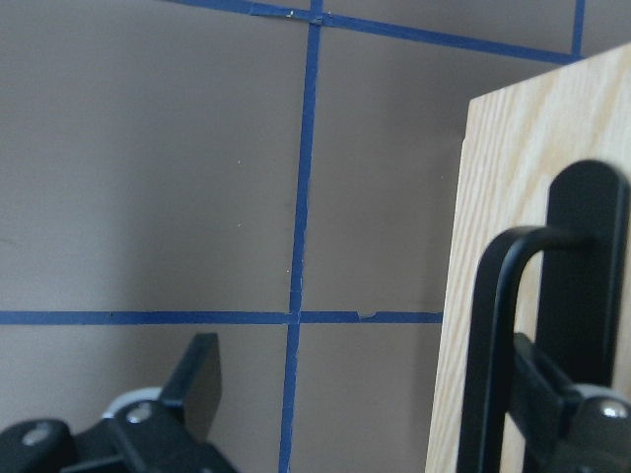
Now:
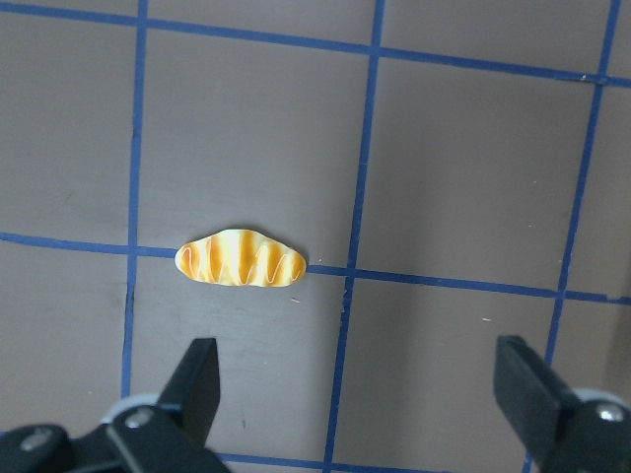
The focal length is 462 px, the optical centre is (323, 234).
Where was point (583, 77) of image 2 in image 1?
[290, 13]
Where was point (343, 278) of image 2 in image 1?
out of view
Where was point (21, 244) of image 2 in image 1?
out of view
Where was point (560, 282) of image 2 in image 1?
[291, 300]
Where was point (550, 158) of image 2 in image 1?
[257, 126]
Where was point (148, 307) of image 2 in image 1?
out of view
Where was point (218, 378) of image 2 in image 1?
on the gripper
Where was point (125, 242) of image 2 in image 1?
out of view
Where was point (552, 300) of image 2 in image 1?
[283, 326]
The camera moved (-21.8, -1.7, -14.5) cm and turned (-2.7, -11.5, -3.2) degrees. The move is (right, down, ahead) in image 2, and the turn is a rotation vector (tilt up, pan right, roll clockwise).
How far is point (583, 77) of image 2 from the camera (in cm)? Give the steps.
Match in image 1: (290, 13)
Lens distortion: small
Corrected for the turn = (290, 13) rotated by (2.7, 11.5, 3.2) degrees = (397, -15)
Shift in x = 397 - 583 = -186 px
Pixels from centre = 397 - 323 = 74 px
Depth = (focal length * move right - pixels from centre * move ahead) / shift = (462 * (-21.8) - 74 * (-14.5)) / (-186) = (-10071.6 - (-1073)) / (-186) = -8998.6 / (-186) = 48.4 cm
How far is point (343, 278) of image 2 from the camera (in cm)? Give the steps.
Match in image 1: out of view, so can't triangulate
Depth by eye ~ 51.0 cm
